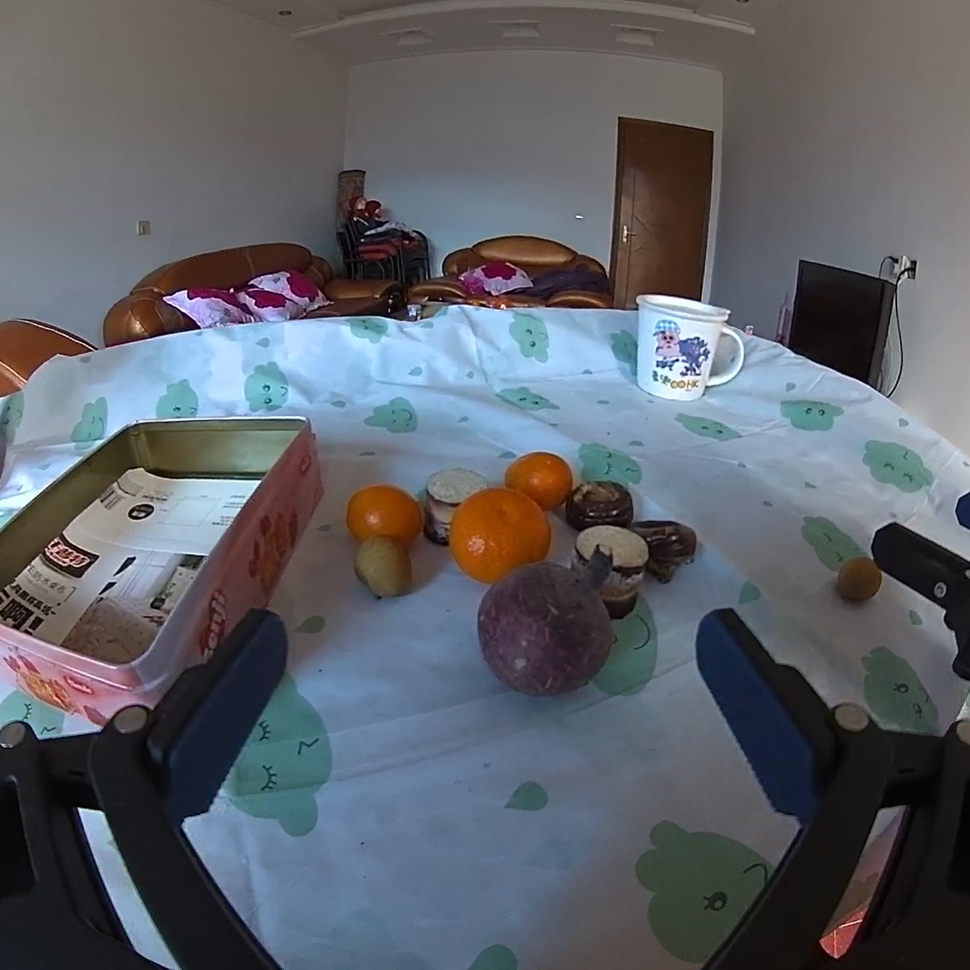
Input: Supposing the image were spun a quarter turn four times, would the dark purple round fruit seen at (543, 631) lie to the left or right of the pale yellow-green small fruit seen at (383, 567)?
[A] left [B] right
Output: B
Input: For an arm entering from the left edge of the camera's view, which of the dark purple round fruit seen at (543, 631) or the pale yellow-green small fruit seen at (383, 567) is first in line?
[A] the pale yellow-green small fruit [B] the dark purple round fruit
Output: A
